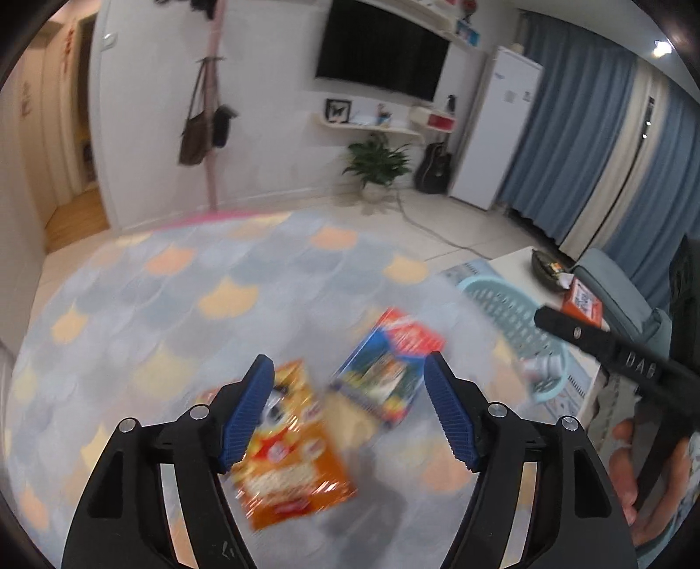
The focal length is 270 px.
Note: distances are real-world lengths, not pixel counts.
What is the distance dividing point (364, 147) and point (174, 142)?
129.5 cm

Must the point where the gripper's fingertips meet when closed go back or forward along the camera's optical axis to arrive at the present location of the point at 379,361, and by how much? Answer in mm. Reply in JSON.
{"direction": "forward", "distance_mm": 67}

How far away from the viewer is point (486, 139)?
6.384 ft

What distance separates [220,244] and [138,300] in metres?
0.113

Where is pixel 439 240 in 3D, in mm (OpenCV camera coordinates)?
(643, -356, 1849)

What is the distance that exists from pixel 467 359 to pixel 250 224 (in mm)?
287

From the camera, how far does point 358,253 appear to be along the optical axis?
1.011 feet

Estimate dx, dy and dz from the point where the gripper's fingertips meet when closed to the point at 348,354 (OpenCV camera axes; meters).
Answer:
(-0.001, 0.018, 0.089)

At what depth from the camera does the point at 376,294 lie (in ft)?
0.886

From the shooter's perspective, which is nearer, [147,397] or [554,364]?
[147,397]

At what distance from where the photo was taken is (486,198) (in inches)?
91.59

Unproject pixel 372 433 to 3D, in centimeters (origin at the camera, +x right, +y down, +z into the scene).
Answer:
(1.7, 10.5, 17.7)

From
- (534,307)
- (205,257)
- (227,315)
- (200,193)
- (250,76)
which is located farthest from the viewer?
(200,193)

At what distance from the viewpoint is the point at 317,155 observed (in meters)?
1.697

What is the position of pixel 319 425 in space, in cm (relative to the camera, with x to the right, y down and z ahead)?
(-2.0, 8.9, 16.1)

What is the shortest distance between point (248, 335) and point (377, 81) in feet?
6.246

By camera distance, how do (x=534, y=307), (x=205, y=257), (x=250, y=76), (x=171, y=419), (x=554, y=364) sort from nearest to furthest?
(x=171, y=419) < (x=205, y=257) < (x=554, y=364) < (x=534, y=307) < (x=250, y=76)

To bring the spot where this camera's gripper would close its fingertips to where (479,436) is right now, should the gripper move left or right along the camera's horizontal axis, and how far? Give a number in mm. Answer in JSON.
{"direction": "right", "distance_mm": 38}

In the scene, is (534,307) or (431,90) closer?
(534,307)

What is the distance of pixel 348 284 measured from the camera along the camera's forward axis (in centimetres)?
27.2

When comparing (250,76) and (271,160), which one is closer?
(250,76)

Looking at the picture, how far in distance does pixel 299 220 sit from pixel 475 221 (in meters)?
2.328

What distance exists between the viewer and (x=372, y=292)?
27.2 cm

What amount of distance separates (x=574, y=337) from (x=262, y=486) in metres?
0.209

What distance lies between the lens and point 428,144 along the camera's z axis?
2140 mm

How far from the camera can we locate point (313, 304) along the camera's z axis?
24.7 cm

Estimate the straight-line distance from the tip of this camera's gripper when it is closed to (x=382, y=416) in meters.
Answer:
0.074
